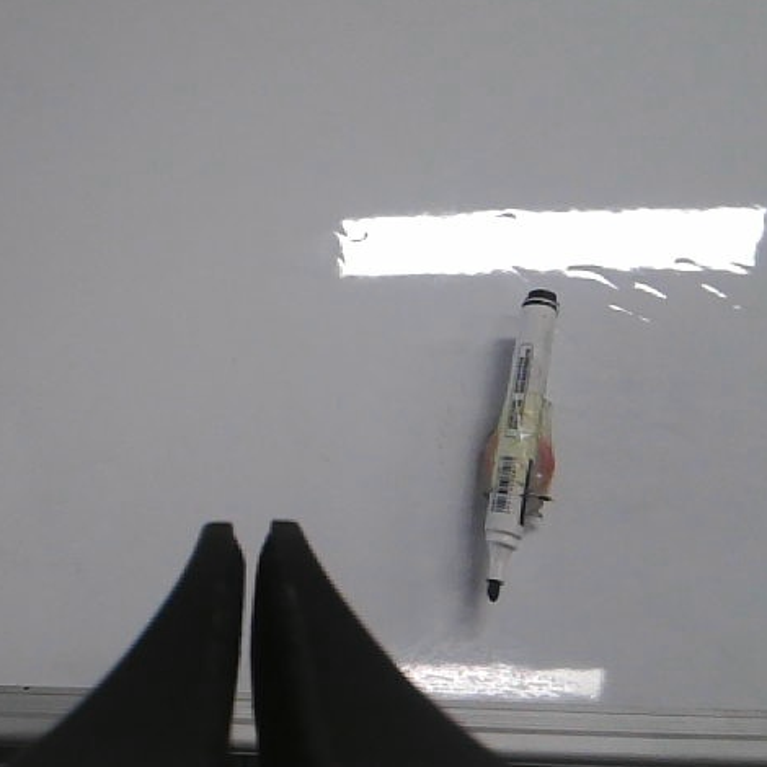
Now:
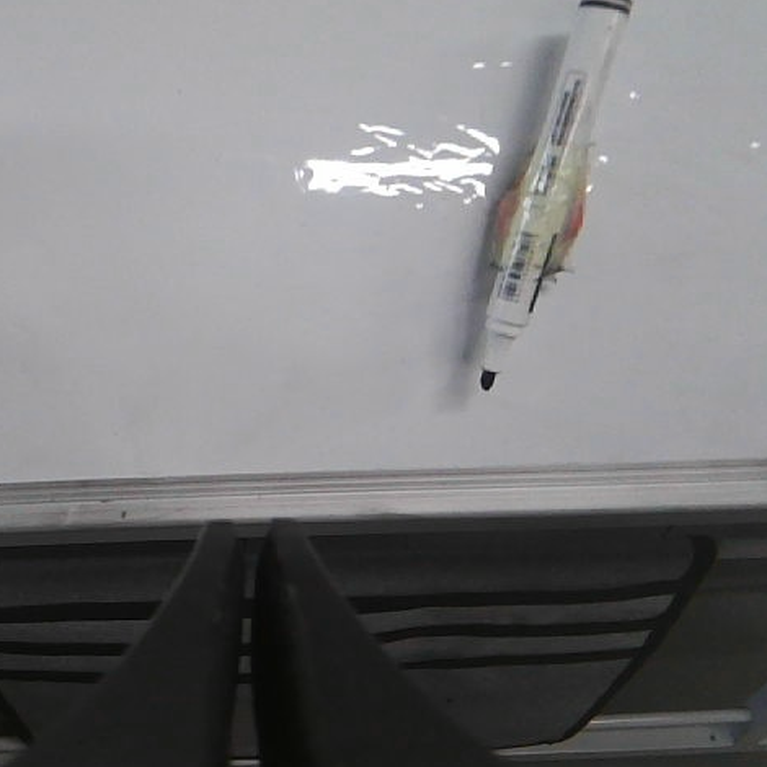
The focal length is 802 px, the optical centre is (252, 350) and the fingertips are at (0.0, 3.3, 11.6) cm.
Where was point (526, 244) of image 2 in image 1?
[508, 466]
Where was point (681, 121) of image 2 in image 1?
[617, 399]
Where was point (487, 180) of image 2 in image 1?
[472, 438]
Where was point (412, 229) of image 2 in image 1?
[414, 470]
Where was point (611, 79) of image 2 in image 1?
[553, 355]
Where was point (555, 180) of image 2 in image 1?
[522, 416]
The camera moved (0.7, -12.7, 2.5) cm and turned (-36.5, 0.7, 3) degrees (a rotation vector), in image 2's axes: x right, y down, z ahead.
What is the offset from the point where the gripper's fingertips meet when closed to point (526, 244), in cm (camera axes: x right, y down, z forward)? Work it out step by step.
Match in image 1: (508, 466)
Lens distortion: small
Without the rotation = (508, 466) rotated by (36.5, -0.7, -3) degrees = (521, -97)
Parallax in y = -97 − 244 = -341 px
Pixels from centre = -97 − 350 = -447 px
Depth = (focal length × move down − pixels from centre × move ahead) ÷ parallax = (802 × (-12.7) − (-447) × 2.5) ÷ (-341) = (-10185.4 − (-1117.5)) ÷ (-341) = -9067.9 ÷ (-341) = 26.6 cm
Right of the camera = (x − centre x) × depth ÷ focal length = (526 − 252) × 26.6 ÷ 802 = 9.1 cm
Down from the camera = (y − centre y) × depth ÷ focal length = (244 − 350) × 26.6 ÷ 802 = -3.5 cm
Offset = (right, down, depth) − fingertips = (9.1, -3.5, 26.6) − (0.0, 3.3, 11.6) = (9.1, -6.8, 15.0) cm
If I closed now, would that point be between the fingertips? no
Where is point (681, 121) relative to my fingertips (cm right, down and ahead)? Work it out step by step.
Match in image 1: (617, 399)
Lens distortion: small
Without the rotation = (617, 399) rotated by (36.5, -0.7, -3) degrees = (663, -195)
Parallax in y = -195 − 121 = -316 px
Pixels from centre = -195 − 350 = -545 px
Depth = (focal length × move down − pixels from centre × move ahead) ÷ parallax = (802 × (-12.7) − (-545) × 2.5) ÷ (-316) = (-10185.4 − (-1362.5)) ÷ (-316) = -8822.9 ÷ (-316) = 27.9 cm
Right of the camera ≈ 14.7 cm
Down from the camera ≈ -7.9 cm
Offset = (right, down, depth) − fingertips = (14.7, -7.9, 27.9) − (0.0, 3.3, 11.6) = (14.7, -11.2, 16.3) cm
If I closed now, would that point be between the fingertips? no
